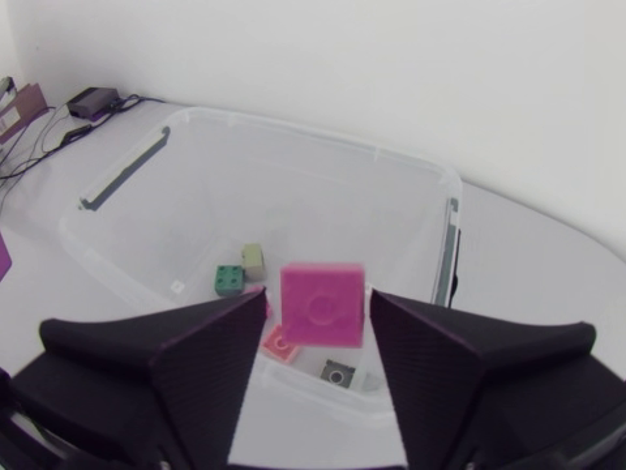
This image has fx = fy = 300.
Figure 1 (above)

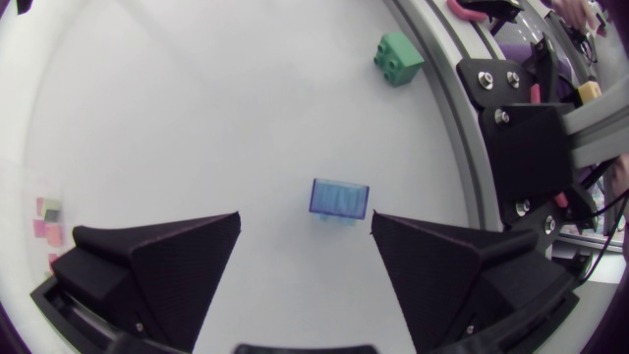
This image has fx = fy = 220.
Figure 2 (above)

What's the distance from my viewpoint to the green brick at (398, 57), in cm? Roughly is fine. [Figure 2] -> ~13 centimetres
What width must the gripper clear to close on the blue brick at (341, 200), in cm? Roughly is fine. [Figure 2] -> ~2 centimetres
